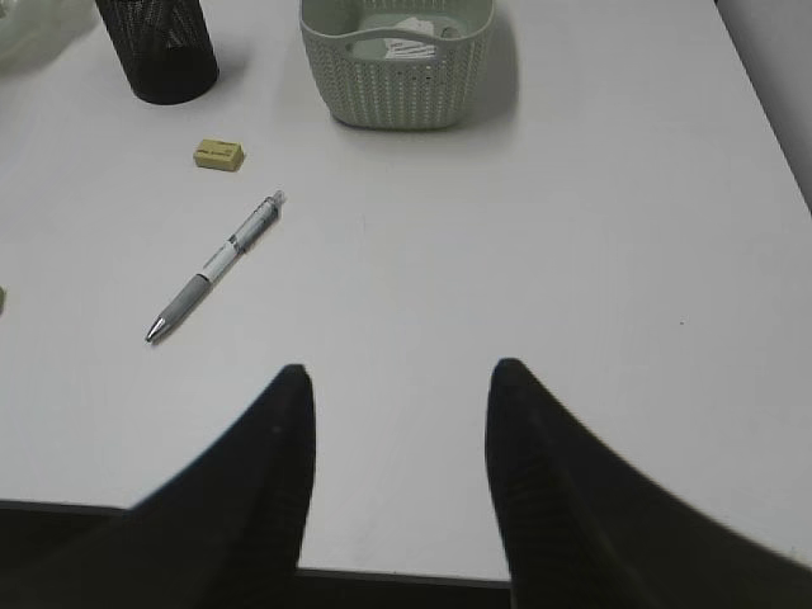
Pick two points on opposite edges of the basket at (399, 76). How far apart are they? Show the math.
Actual size ≈ 13.6 cm
Edge pixels: (310, 65), (486, 65)
Size in pixels = 486 - 310 = 176 px
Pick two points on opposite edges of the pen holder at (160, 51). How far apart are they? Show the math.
Actual size ≈ 7.5 cm
Edge pixels: (118, 57), (207, 32)
Size in pixels = √((207 - 118)² + (57 - 32)²) = 92 px
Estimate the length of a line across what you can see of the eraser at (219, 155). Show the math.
Actual size ≈ 3.8 cm
Edge pixels: (195, 152), (244, 159)
Size in pixels = √((244 - 195)² + (159 - 152)²) = 49 px
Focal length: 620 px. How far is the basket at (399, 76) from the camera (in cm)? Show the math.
Distance from the camera = focal length · actual size / size in pixels = 620 · 13.6 / 176 = 47.9 cm
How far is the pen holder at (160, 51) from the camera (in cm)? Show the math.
Distance from the camera = focal length · actual size / size in pixels = 620 · 7.5 / 92 = 50.5 cm
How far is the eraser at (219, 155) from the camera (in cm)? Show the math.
Distance from the camera = focal length · actual size / size in pixels = 620 · 3.8 / 49 = 48.1 cm
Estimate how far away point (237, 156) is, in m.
0.495
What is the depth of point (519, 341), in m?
0.391
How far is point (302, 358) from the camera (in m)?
0.387
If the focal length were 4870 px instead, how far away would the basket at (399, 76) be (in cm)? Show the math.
Distance from the camera = focal length · actual size / size in pixels = 4870 · 13.6 / 176 = 376.3 cm
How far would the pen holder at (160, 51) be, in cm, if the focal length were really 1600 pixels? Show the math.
Distance from the camera = focal length · actual size / size in pixels = 1600 · 7.5 / 92 = 130.4 cm
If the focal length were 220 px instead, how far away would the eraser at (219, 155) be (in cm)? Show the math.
Distance from the camera = focal length · actual size / size in pixels = 220 · 3.8 / 49 = 17.1 cm
